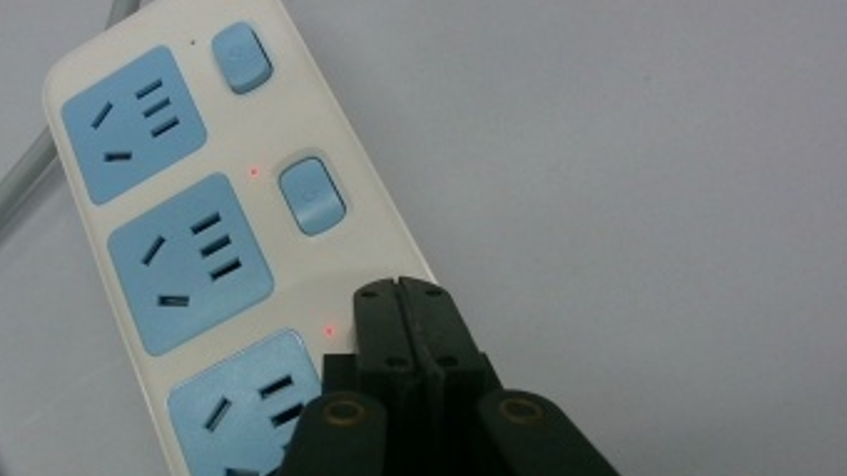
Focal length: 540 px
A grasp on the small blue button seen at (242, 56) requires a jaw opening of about 11 millimeters.
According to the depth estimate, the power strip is 126 millimeters from the camera.
